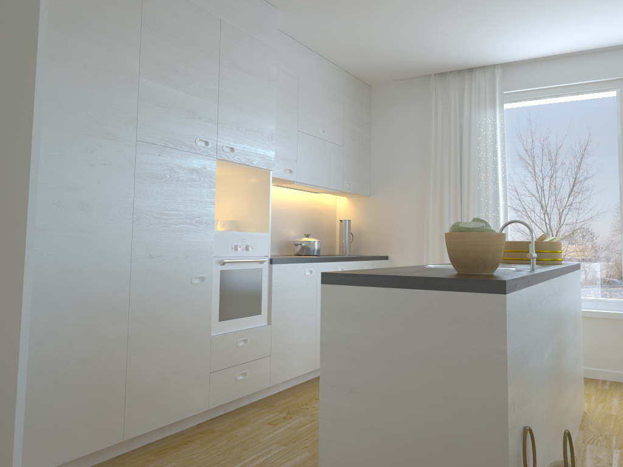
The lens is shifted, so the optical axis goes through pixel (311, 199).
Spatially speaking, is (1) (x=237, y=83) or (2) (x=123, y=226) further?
(1) (x=237, y=83)

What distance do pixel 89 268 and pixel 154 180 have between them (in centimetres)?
57

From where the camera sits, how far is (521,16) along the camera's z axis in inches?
152

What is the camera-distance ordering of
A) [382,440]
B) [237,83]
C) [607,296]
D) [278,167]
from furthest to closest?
[607,296] > [278,167] > [237,83] > [382,440]

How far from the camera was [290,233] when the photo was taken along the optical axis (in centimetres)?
493

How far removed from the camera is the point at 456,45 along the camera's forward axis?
4450 mm

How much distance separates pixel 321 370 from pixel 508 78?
3.95 metres

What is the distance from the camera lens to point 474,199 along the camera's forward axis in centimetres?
488

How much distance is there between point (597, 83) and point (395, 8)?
80.5 inches

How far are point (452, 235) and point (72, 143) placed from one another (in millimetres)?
1667

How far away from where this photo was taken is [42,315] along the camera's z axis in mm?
2231

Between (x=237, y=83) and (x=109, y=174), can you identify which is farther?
(x=237, y=83)

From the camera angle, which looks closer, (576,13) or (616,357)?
(576,13)

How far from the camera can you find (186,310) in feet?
9.65

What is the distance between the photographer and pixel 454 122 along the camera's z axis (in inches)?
199

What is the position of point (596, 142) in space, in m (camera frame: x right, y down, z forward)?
(2.42, -0.48, 4.57)

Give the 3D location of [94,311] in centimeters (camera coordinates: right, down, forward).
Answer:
(-98, 51, 244)

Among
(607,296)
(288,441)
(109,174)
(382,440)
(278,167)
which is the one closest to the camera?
(382,440)

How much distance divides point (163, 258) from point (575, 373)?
94.6 inches

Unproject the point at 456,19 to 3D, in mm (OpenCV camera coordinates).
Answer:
(1059, -1317, 3929)

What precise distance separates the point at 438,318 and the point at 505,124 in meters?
3.80

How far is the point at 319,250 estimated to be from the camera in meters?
4.80

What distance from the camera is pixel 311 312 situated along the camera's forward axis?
13.3 ft
